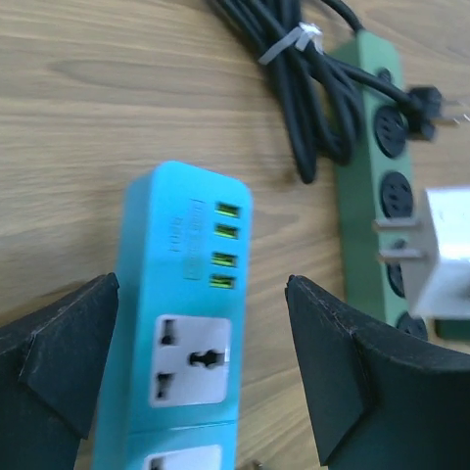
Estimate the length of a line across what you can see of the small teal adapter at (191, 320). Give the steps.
Actual size ≈ 5.2 cm
Endpoints: (117, 314), (243, 325)
Size in pixels = √((243 - 117)² + (325 - 314)²) = 126 px
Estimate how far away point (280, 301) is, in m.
0.218
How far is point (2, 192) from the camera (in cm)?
14.5
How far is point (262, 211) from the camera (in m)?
0.217
